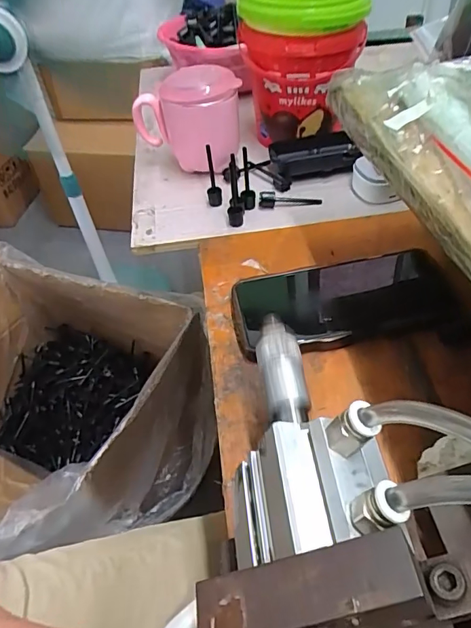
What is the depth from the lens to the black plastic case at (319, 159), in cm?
51.6
